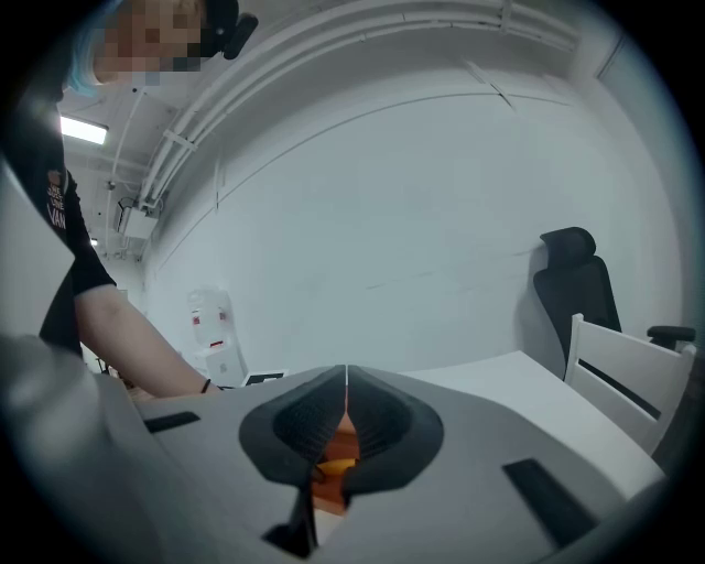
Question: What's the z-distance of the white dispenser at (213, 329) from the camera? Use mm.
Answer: About 1008 millimeters from the camera.

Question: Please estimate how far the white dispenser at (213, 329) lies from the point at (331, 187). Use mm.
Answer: The distance is about 1287 millimeters.

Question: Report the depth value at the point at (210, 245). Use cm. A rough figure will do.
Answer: The depth is 125 centimeters.

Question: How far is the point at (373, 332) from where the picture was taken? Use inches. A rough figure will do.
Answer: The point at (373, 332) sits about 31 inches away.

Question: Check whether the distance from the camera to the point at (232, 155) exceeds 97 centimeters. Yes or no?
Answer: yes

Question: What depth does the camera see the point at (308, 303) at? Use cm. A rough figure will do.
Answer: I'd estimate 90 centimeters.

